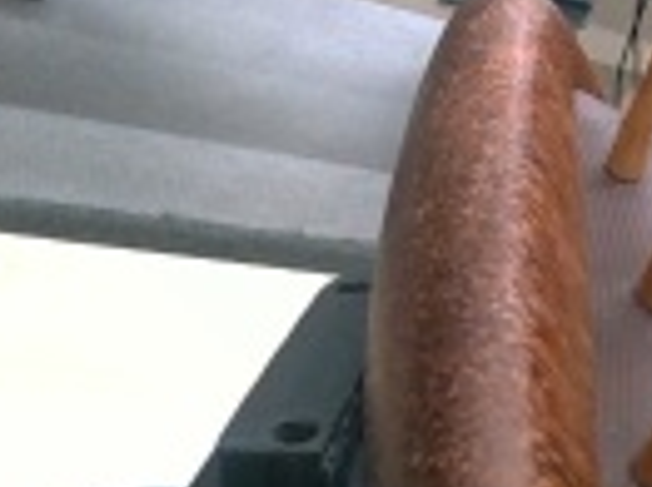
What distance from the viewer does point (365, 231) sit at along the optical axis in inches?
60.68

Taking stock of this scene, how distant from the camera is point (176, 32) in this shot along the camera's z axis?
182.6cm

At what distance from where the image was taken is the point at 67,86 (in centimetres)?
159.2

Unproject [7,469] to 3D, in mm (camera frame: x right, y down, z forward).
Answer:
(-69, 51, 264)

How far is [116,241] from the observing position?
53.33 inches

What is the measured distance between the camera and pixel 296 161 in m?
1.624

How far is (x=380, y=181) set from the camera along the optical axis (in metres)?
1.661

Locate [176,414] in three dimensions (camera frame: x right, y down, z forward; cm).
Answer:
(-3.7, 4.5, 29.8)

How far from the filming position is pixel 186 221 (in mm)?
1429

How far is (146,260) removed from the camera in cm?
37.8

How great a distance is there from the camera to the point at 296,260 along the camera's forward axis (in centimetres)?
143.7
